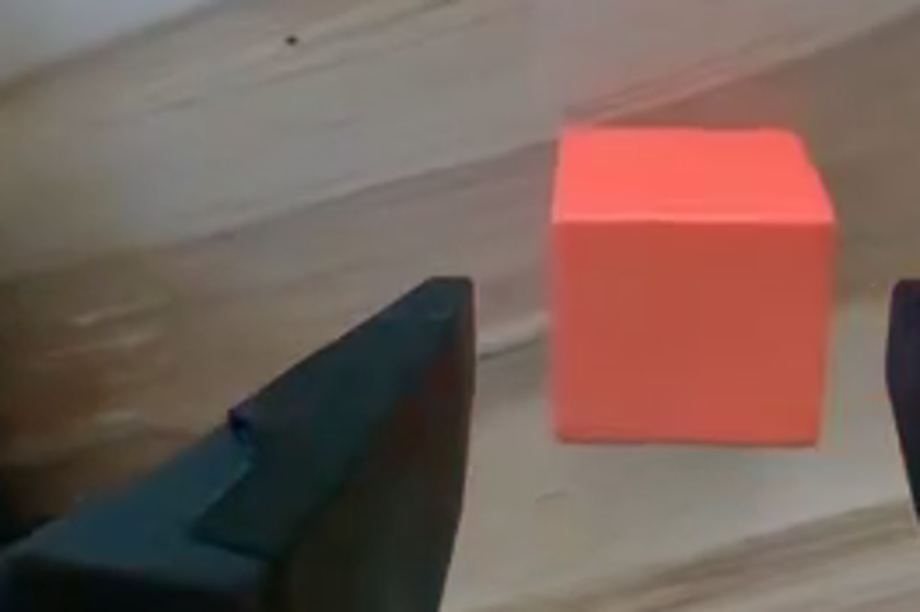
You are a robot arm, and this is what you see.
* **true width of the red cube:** 29 mm.
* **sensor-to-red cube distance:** 118 mm.
